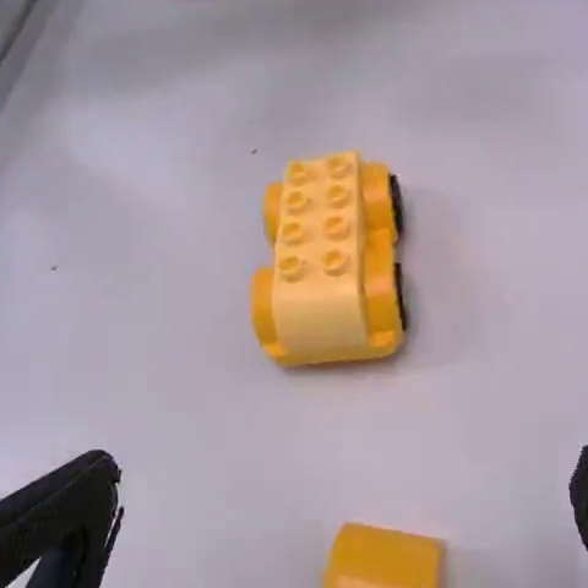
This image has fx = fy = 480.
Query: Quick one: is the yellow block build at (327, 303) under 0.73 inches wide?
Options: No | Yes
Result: No
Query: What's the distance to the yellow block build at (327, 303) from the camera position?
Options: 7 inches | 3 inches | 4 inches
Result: 7 inches
